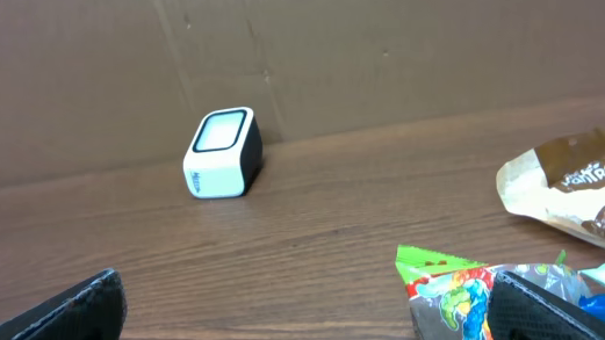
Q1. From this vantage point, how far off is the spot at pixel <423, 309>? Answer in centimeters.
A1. around 24.4 cm

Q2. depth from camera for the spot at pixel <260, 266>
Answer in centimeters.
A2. around 39.4 cm

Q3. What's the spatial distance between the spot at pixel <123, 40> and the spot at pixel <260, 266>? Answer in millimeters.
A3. around 469 mm

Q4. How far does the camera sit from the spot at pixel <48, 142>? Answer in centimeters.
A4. around 75.0 cm

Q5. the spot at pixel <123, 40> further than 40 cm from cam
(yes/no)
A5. yes

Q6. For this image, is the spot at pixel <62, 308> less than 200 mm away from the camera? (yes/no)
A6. yes

